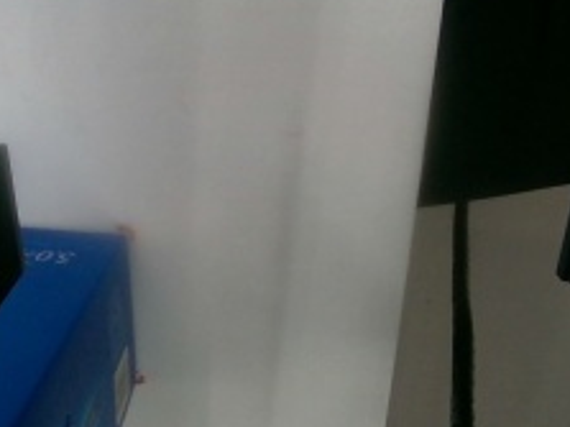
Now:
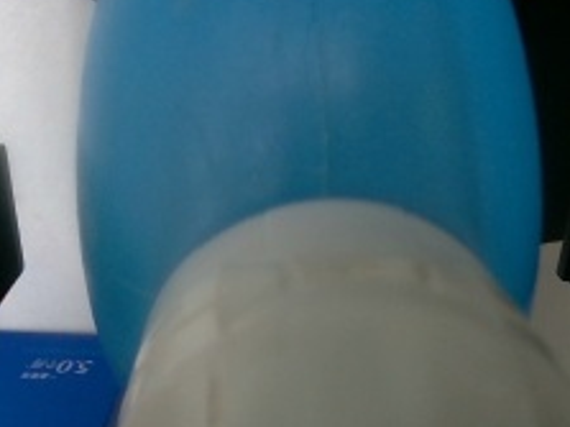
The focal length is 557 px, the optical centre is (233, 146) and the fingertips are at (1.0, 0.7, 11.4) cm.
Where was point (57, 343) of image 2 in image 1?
[39, 238]
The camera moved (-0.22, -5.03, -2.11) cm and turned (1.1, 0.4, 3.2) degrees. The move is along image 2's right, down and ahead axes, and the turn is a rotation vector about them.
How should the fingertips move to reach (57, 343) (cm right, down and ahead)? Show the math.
Same point in image 1: (39, 238)
Lens distortion: small
Without the rotation = (39, 238) rotated by (-1.1, -0.4, -3.2) degrees = (40, 260)
Shift in y = 260 − 343 = -83 px
Pixels from centre = 260 − 146 = 114 px
Depth = (focal length × move down − pixels from centre × move ahead) / shift = (557 × (-5.03) − 114 × (-2.11)) / (-83) = (-2801.71 − (-240.54)) / (-83) = -2561.17 / (-83) = 30.9 cm
Right of the camera = (x − centre x) × depth / focal length = (57 − 233) × 30.9 / 557 = -9.8 cm
Down from the camera = (y − centre y) × depth / focal length = (343 − 146) × 30.9 / 557 = 10.9 cm
Offset = (right, down, depth) − fingertips = (-9.8, 10.9, 30.9) − (1.0, 0.7, 11.4) = (-10.8, 10.2, 19.5) cm
Between the fingers? no
